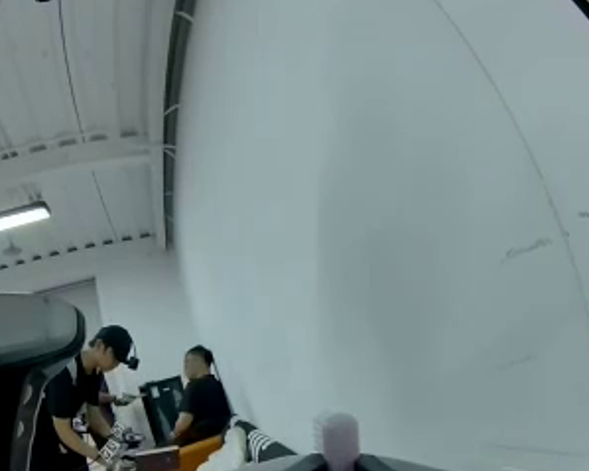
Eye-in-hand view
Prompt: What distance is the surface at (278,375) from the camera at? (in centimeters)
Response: 86.1 centimeters

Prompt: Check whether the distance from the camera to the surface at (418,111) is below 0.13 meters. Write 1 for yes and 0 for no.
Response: 0

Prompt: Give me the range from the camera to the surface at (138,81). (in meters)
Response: 2.039 meters

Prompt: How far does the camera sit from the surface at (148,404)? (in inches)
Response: 117.4 inches

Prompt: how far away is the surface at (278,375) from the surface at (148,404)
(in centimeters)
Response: 306.9 centimeters

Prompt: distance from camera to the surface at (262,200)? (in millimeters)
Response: 782 millimeters

